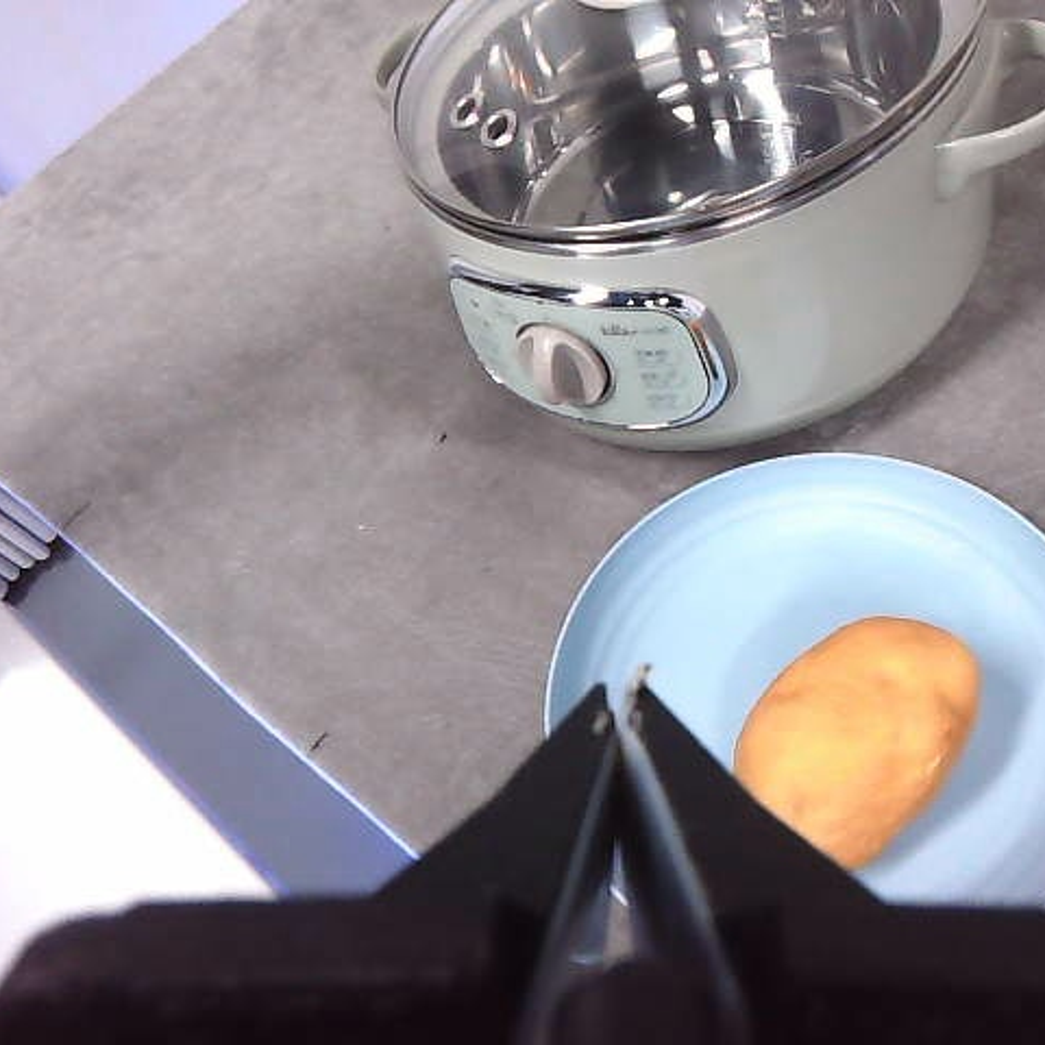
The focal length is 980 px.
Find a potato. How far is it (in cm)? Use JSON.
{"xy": [861, 736], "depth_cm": 29.7}
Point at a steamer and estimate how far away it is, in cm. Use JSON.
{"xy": [776, 281], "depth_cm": 34.5}
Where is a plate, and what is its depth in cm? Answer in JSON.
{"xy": [776, 567], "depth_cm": 39.8}
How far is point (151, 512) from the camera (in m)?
0.512
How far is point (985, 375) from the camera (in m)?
0.427
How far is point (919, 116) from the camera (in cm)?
32.9
